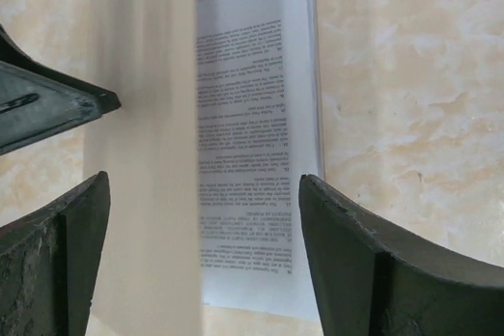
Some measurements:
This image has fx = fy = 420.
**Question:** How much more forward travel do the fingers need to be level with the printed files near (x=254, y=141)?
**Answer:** approximately 156 millimeters

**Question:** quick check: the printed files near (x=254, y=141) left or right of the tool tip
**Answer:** right

